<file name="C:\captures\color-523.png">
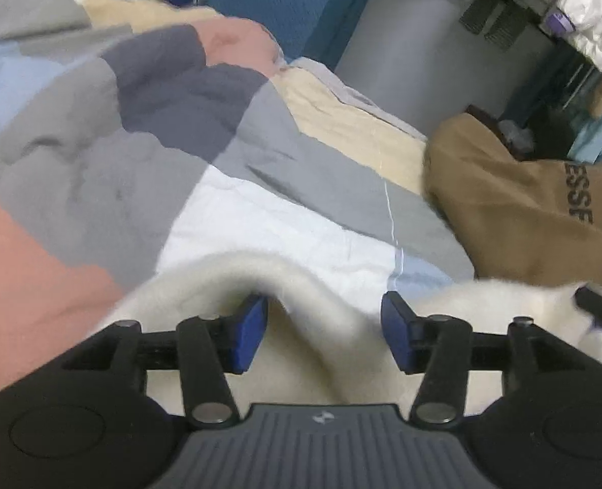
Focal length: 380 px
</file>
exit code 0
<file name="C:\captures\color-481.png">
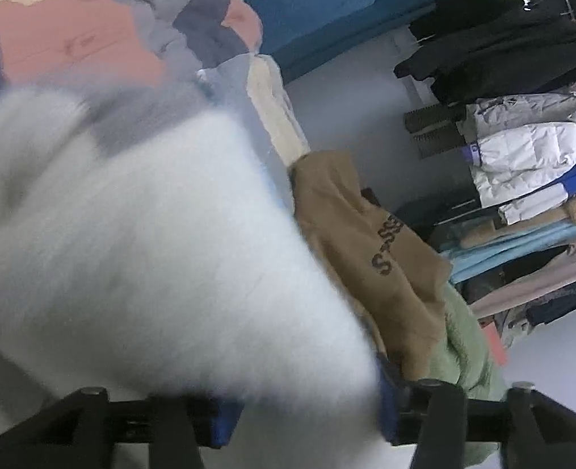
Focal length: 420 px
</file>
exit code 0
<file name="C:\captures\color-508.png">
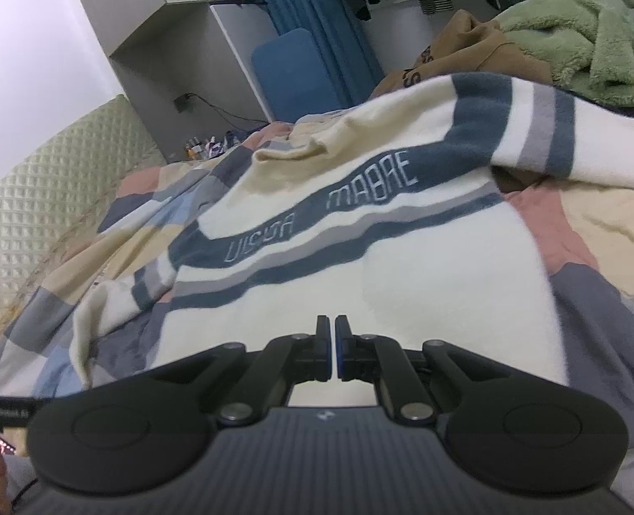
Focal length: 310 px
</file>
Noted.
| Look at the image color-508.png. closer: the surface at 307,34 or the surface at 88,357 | the surface at 88,357 |
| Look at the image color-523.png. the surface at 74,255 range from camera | 20.5 cm |
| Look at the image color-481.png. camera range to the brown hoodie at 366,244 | 75.9 cm |
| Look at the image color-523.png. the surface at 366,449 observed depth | 5.3 cm |
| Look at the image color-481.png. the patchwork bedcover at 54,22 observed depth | 36.1 cm |
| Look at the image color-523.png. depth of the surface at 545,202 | 44.9 cm |
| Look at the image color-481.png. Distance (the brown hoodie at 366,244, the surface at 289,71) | 191.9 cm |
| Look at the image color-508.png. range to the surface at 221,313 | 38.5 cm |
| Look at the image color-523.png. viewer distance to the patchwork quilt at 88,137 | 27.2 cm |
